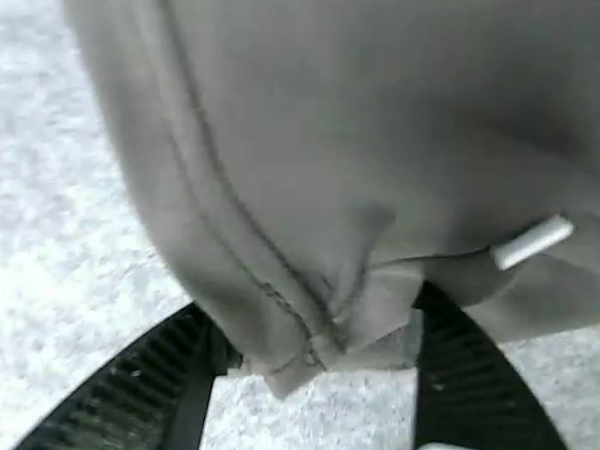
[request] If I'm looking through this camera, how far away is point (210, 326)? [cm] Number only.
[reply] 11.7
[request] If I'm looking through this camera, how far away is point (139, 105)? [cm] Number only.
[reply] 11.6
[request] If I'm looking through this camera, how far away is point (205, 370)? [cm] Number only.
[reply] 11.2
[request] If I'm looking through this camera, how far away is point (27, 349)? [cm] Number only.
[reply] 16.3
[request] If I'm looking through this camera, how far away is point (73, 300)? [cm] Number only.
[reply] 15.4
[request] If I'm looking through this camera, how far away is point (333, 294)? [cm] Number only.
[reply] 14.3
